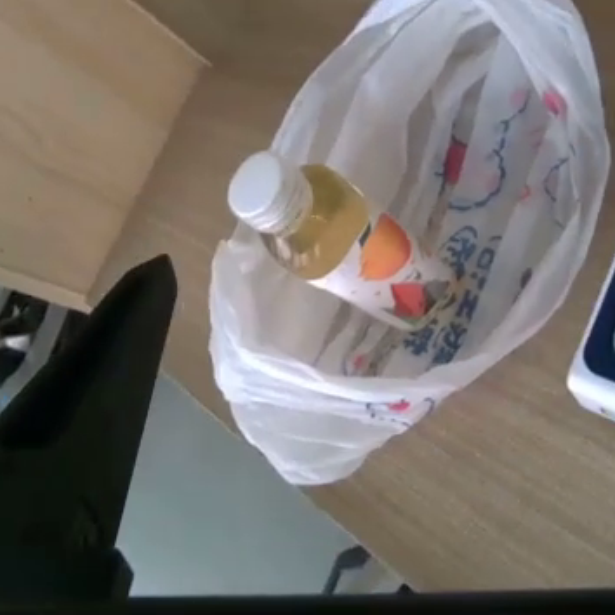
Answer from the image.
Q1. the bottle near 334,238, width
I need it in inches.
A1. about 2.2 inches

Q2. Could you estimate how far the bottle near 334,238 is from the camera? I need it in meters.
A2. about 0.313 meters

